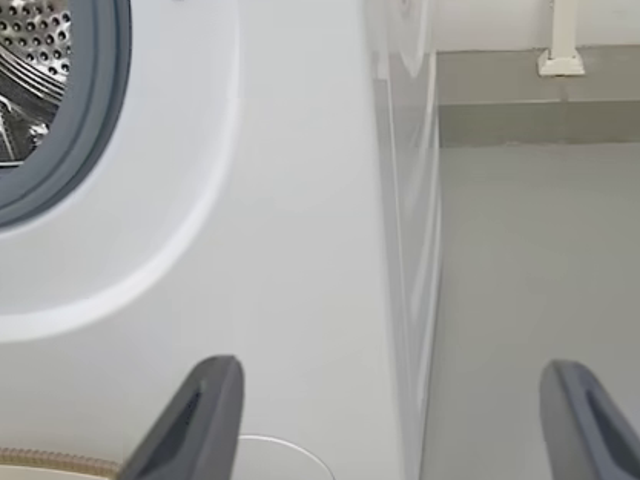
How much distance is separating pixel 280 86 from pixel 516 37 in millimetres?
950

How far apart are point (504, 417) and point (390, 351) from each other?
263 millimetres

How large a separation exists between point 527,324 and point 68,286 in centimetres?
47.2

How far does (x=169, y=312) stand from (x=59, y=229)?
0.281 feet

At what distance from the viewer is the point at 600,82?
3.720 ft

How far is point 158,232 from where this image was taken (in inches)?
18.31

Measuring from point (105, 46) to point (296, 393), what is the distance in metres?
0.241

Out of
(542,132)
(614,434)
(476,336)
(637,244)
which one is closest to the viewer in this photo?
(614,434)

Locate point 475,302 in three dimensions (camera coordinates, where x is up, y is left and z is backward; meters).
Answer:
(-0.068, -0.169, -0.824)

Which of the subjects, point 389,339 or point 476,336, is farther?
point 476,336

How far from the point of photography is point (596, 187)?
39.49 inches

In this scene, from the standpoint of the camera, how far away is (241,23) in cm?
37.5

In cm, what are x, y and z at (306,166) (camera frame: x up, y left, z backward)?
(3.9, 0.7, -40.2)

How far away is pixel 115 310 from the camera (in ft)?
1.592

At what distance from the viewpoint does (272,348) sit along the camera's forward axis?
478 millimetres

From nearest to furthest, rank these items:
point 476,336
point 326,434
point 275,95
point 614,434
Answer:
point 614,434 < point 275,95 < point 326,434 < point 476,336

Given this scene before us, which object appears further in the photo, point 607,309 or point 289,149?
point 607,309

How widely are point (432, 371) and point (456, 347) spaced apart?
0.153 feet

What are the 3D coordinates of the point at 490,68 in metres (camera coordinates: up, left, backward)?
(0.275, -0.273, -1.214)

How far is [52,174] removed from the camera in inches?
17.95

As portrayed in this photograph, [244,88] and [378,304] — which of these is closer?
[244,88]

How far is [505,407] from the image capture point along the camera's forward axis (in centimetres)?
69.0

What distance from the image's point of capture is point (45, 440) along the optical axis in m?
0.570
